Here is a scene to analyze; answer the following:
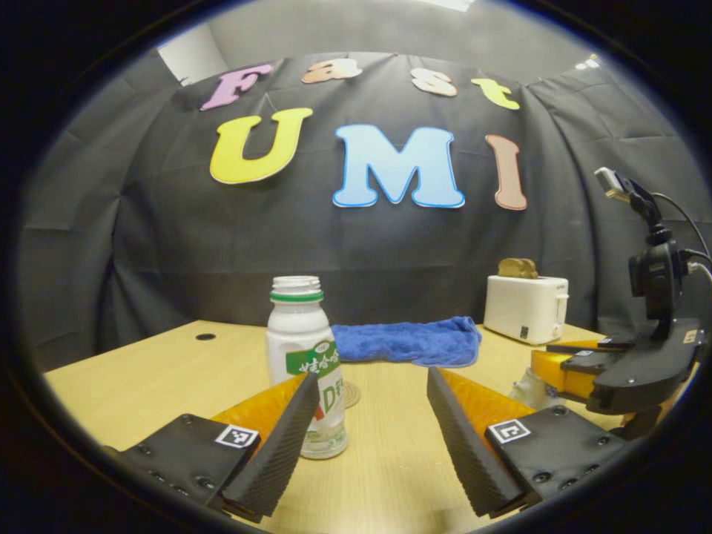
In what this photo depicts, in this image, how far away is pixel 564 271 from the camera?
648 millimetres

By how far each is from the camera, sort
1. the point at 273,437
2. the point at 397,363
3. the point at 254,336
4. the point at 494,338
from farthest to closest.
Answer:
the point at 254,336 → the point at 494,338 → the point at 397,363 → the point at 273,437

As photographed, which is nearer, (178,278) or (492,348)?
(492,348)

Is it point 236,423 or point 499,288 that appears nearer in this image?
point 236,423

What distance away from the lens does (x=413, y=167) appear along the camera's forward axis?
2.066 ft

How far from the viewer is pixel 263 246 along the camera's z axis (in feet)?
2.11

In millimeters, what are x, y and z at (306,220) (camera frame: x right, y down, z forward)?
(-138, -147, 640)

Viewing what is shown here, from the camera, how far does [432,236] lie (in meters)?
0.64

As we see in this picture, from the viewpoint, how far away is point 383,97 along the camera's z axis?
0.62 metres

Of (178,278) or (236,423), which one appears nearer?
(236,423)

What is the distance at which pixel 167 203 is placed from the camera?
0.63 metres

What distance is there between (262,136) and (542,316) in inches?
38.41

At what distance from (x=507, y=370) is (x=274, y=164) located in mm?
828

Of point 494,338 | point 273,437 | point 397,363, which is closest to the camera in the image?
point 273,437

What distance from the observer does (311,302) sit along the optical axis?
0.18 metres

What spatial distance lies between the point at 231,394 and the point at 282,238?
479 millimetres

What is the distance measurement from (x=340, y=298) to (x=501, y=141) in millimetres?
842

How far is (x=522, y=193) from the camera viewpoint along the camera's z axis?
2.082 feet

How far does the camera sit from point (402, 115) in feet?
2.04

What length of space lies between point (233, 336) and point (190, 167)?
0.68m

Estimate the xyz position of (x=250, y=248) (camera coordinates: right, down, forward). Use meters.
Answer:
(-0.309, -0.064, 0.644)

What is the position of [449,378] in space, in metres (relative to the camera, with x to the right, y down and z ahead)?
(0.054, 0.074, 0.117)

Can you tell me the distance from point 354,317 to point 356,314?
13mm
